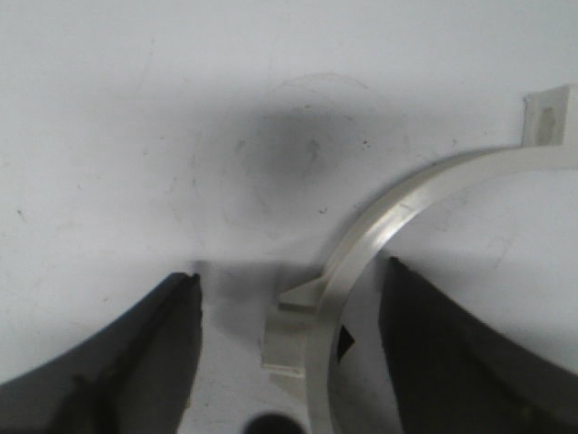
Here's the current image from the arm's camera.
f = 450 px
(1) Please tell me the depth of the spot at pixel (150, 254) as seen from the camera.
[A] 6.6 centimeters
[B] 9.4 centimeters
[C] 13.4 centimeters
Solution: [C] 13.4 centimeters
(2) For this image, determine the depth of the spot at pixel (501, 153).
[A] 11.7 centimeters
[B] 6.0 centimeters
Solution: [A] 11.7 centimeters
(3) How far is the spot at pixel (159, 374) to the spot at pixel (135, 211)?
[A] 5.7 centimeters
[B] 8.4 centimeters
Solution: [A] 5.7 centimeters
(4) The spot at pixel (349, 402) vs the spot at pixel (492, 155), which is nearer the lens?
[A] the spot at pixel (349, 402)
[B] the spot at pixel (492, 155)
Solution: [B] the spot at pixel (492, 155)
